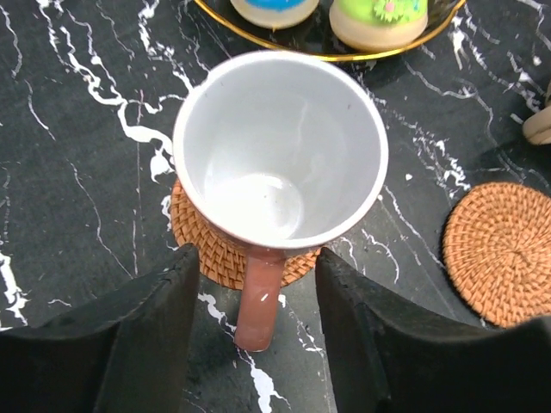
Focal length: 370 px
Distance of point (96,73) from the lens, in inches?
10.4
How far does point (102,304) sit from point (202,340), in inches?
5.7
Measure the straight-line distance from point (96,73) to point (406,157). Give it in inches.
9.1
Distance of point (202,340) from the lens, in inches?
8.6
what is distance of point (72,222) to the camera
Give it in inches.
9.1
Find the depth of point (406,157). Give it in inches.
10.5
